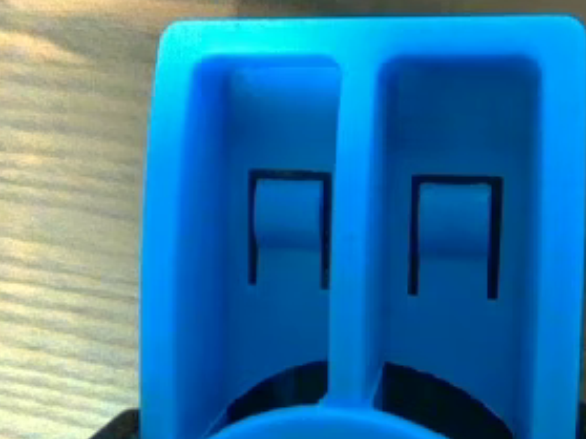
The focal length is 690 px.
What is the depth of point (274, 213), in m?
0.087
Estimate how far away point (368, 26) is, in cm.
8.0
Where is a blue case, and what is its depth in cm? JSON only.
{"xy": [366, 181], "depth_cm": 7.8}
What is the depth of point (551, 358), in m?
0.075
